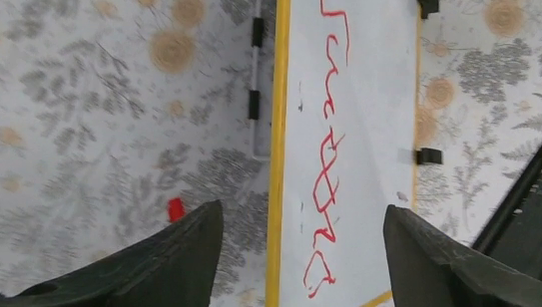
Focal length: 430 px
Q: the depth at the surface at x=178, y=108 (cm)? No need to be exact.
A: Around 39 cm.
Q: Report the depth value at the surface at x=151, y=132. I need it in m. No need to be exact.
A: It's 0.39 m away.
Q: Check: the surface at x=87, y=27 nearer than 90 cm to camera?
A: yep
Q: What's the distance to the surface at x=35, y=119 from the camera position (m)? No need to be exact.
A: I'd estimate 0.39 m.
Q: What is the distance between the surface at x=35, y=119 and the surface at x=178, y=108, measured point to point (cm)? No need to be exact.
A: 12 cm or so.
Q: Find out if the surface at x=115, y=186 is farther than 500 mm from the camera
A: nope
